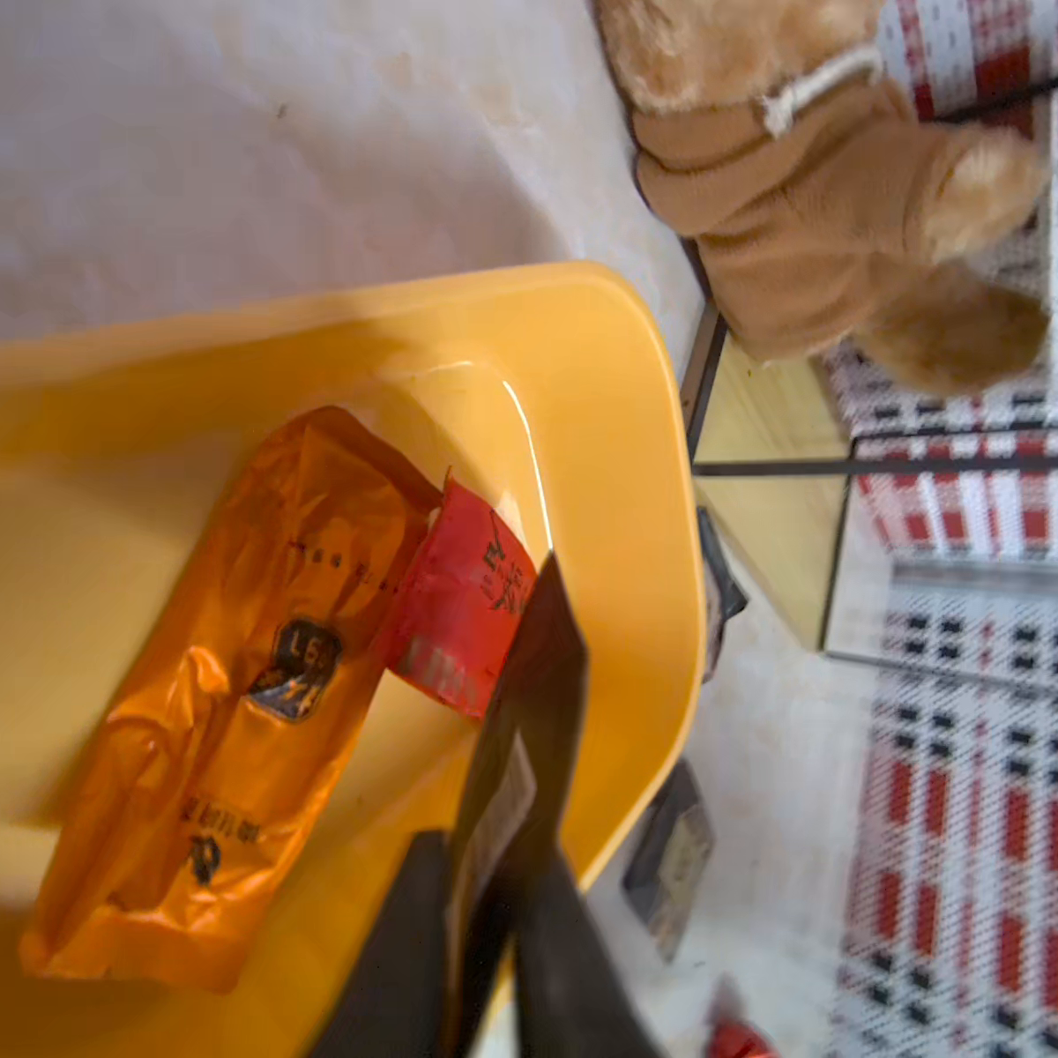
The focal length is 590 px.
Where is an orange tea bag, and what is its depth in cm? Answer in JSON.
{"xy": [228, 733], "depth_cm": 14.6}
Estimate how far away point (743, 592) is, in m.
0.39
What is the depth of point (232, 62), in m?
0.16
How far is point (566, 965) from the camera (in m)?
0.06
